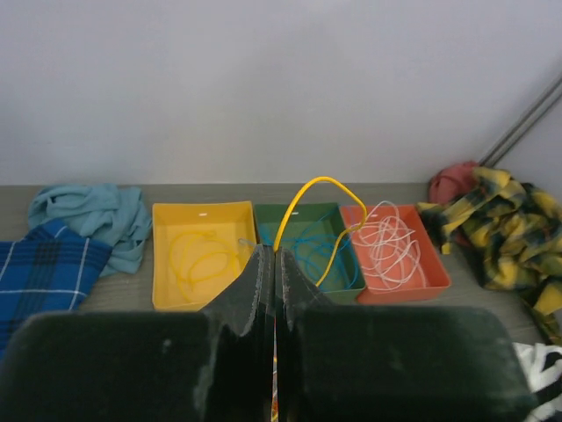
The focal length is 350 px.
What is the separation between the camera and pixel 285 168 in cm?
78.0

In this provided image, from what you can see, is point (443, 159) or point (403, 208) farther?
point (443, 159)

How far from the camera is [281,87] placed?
0.607 meters

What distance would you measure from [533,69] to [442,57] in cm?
22.3

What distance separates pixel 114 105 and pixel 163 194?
0.690ft

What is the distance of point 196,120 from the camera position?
629mm

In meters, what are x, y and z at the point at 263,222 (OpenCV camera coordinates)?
(-0.038, 0.021, 0.728)

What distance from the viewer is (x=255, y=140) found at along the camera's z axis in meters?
0.694

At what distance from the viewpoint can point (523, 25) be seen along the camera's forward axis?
1.963ft

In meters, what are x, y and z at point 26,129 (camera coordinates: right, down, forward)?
(-0.430, -0.140, 0.575)

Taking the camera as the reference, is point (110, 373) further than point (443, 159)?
No

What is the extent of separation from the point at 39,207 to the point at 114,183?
5.89 inches

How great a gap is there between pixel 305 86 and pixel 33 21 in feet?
1.328

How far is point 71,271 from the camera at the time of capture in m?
0.521

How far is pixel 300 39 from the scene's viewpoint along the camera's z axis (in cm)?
54.2

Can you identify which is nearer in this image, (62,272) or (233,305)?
(233,305)

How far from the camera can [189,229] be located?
26.90 inches
